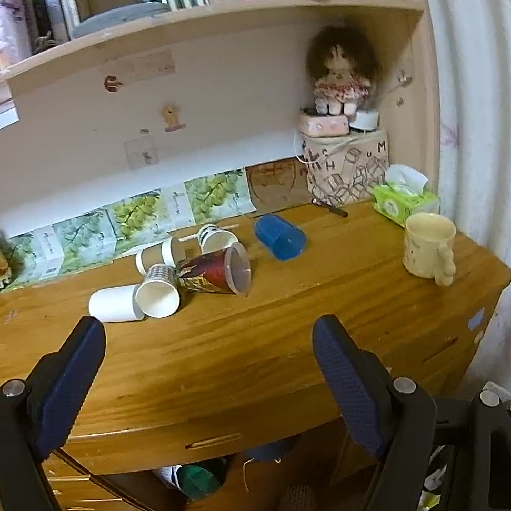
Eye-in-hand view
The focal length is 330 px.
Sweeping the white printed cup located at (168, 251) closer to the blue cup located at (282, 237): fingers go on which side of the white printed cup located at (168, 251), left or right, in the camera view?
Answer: left
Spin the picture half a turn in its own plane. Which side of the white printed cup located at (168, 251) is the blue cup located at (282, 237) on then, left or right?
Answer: left
